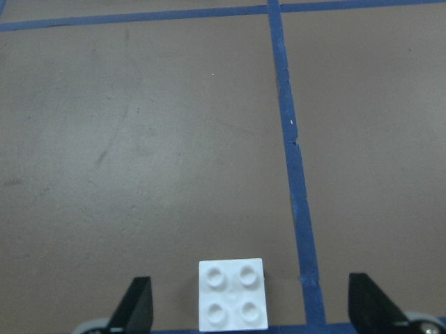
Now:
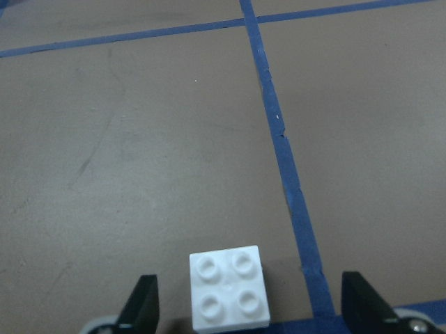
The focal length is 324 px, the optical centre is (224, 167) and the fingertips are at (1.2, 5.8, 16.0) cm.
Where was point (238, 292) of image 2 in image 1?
[241, 301]
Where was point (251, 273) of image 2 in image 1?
[254, 285]
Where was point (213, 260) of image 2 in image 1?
[220, 269]
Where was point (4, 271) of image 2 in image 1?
[27, 256]
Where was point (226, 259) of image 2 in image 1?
[232, 269]
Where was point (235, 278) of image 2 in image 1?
[239, 288]
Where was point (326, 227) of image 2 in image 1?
[327, 239]
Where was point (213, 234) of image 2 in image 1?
[221, 237]
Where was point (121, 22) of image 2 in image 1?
out of view
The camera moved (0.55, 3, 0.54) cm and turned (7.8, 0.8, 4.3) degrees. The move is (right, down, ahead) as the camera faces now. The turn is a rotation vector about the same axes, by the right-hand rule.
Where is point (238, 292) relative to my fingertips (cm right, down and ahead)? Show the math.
Same point in image 1: (241, 301)
Lens distortion: small
With the camera's turn undone = (241, 301) rotated by (-7.8, -0.8, -4.3) degrees = (250, 354)
Parallax in y = 354 − 292 = 62 px
Pixels from centre = 354 − 167 = 187 px
Depth = (focal length × move down − pixels from centre × move ahead) / parallax = (324 × 3 − 187 × 0.54) / 62 = (972 − 100.98) / 62 = 871.02 / 62 = 14.0 cm
Right of the camera = (x − centre x) × depth / focal length = (238 − 224) × 14.0 / 324 = 0.6 cm
Down from the camera = (y − centre y) × depth / focal length = (292 − 167) × 14.0 / 324 = 5.4 cm
Offset = (right, down, depth) − fingertips = (0.6, 5.4, 14.0) − (1.2, 5.8, 16.0) = (-0.6, -0.4, -2.0) cm
If I closed now, would that point be between the fingertips? yes
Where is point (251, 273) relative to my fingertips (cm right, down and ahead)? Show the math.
Same point in image 1: (254, 285)
Lens distortion: small
With the camera's turn undone = (254, 285) rotated by (-7.8, -0.8, -4.3) degrees = (262, 335)
Parallax in y = 335 − 273 = 62 px
Pixels from centre = 335 − 167 = 168 px
Depth = (focal length × move down − pixels from centre × move ahead) / parallax = (324 × 3 − 168 × 0.54) / 62 = (972 − 90.72) / 62 = 881.28 / 62 = 14.2 cm
Right of the camera = (x − centre x) × depth / focal length = (251 − 224) × 14.2 / 324 = 1.2 cm
Down from the camera = (y − centre y) × depth / focal length = (273 − 167) × 14.2 / 324 = 4.6 cm
Offset = (right, down, depth) − fingertips = (1.2, 4.6, 14.2) − (1.2, 5.8, 16.0) = (0.0, -1.2, -1.8) cm
If I closed now, would that point be between the fingertips? maybe
